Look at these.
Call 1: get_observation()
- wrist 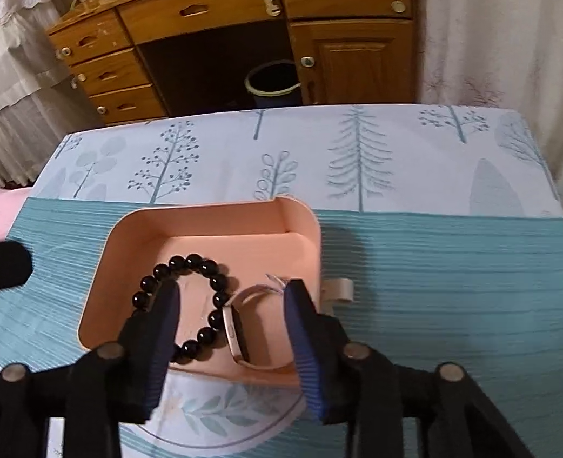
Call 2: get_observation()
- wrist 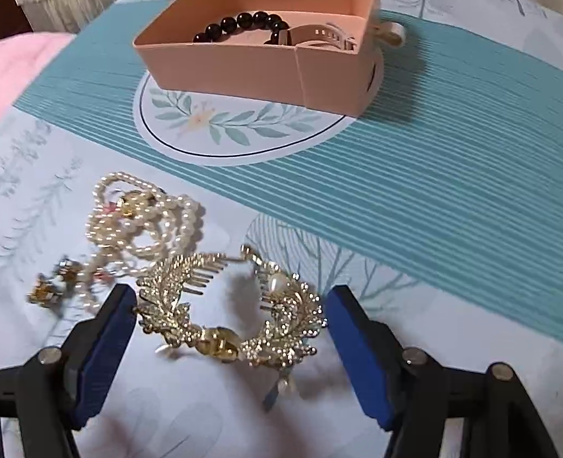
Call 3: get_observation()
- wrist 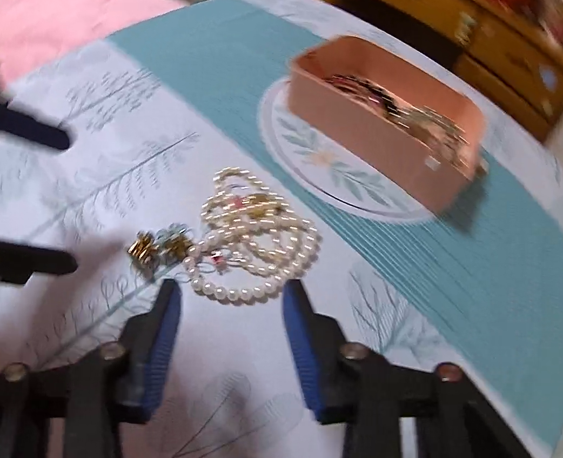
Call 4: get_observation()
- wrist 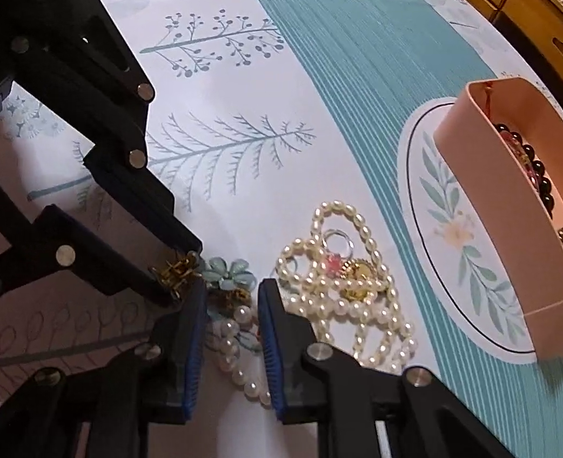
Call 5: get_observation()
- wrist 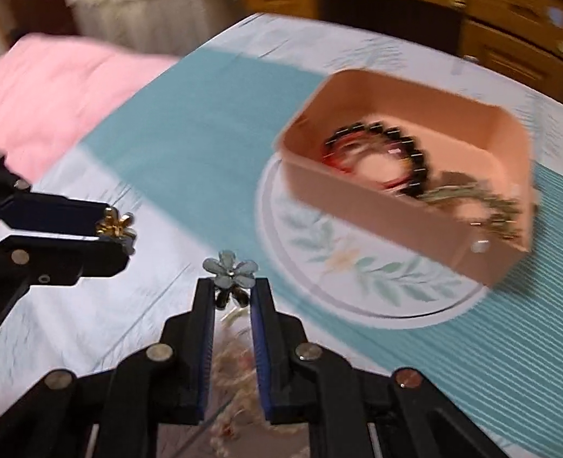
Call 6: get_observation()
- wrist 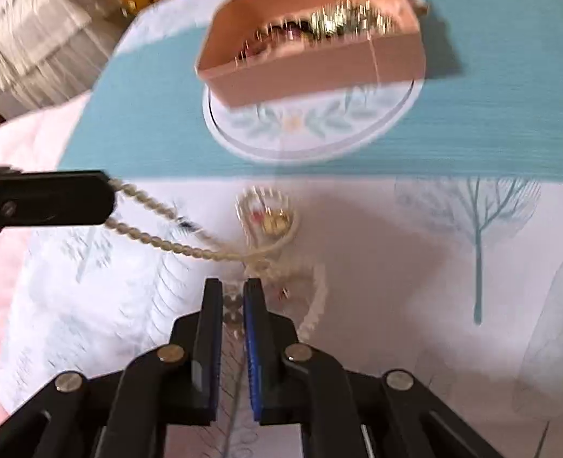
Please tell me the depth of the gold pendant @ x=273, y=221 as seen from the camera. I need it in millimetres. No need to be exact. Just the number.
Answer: 209
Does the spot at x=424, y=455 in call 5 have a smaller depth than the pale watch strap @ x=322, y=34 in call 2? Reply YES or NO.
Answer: YES
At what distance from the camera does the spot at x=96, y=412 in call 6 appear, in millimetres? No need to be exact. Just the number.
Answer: 58
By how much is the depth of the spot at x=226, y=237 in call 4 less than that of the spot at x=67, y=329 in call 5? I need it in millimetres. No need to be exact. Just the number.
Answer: 53
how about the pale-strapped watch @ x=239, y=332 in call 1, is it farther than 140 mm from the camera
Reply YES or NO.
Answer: YES
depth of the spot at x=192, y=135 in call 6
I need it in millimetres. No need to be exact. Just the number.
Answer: 274
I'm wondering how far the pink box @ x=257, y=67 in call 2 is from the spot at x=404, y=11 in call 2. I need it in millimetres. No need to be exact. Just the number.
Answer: 176
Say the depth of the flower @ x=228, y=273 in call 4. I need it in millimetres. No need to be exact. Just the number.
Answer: 141
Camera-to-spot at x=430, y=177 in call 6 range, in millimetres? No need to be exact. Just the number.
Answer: 188
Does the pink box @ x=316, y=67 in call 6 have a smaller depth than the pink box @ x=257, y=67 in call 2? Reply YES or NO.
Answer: NO
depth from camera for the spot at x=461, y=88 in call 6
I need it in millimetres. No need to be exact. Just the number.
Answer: 199
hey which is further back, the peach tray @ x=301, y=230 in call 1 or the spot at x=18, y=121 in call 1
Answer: spot at x=18, y=121 in call 1
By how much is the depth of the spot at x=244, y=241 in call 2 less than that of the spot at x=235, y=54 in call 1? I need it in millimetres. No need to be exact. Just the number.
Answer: 1078
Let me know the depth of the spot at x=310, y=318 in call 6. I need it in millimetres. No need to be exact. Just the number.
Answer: 178
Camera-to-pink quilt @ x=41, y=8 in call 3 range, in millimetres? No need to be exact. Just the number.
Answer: 614
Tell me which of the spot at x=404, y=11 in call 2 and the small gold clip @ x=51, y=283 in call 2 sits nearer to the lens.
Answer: small gold clip @ x=51, y=283 in call 2
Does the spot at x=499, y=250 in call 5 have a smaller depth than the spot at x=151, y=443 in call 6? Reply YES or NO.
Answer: NO
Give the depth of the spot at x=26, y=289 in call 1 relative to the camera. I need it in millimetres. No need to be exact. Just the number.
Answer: 290
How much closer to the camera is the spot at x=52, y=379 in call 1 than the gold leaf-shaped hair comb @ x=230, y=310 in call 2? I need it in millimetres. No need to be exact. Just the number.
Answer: 90
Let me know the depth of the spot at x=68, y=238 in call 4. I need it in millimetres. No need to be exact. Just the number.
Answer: 93
